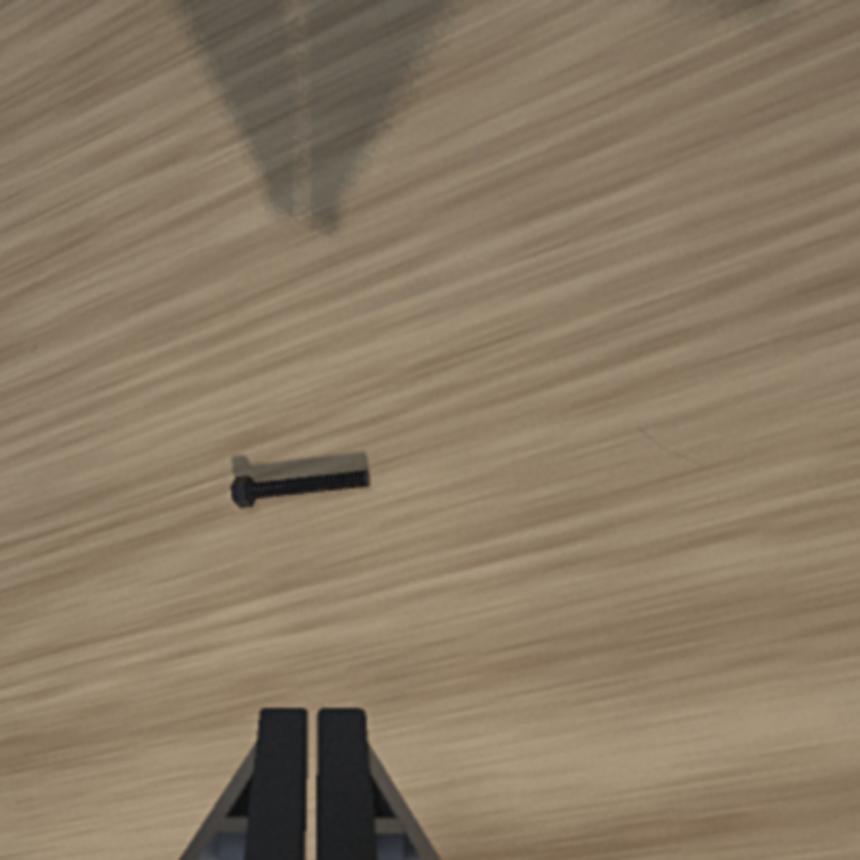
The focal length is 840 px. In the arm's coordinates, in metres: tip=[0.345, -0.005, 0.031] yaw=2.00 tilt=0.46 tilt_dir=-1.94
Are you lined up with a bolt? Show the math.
Bolt: pixel (293, 485)
Where the gripper would land: (435, 609)
Gap right in the picture: about -0.030 m
Gap up in the picture: about 0.025 m
Picture right, in the arm's axes = (cos(yaw), sin(yaw)) = (cos(2.00), sin(2.00)) = (-0.416, 0.909)
Picture up, in the arm's axes = (-sin(yaw), cos(yaw)) = (-0.909, -0.416)
Move = gap right * picture right + gap up * picture up = -0.030 * (-0.416, 0.909) + 0.025 * (-0.909, -0.416) = (-0.010, -0.038) m
New position = tip + move = (0.345, -0.005) + (-0.010, -0.038) = (0.335, -0.043) m
Distance to move = sqrt((-0.010)^2 + (-0.038)^2) = 0.039 m
Lined up (within 0.02 m)? 0.039 >= 0.02, so no
